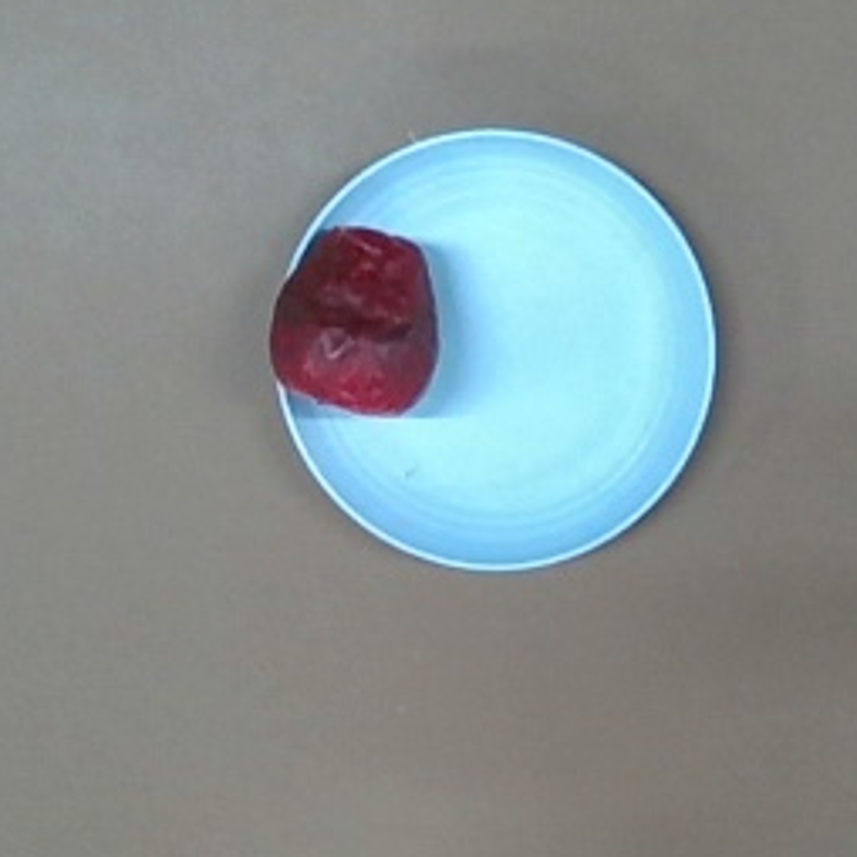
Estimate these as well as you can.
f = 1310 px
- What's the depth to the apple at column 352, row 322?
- 54.4 centimetres.
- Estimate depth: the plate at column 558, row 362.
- 60.3 centimetres, roughly.
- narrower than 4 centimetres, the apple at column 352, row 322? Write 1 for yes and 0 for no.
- 0
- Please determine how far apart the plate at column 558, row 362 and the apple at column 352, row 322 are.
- Roughly 10.5 centimetres.
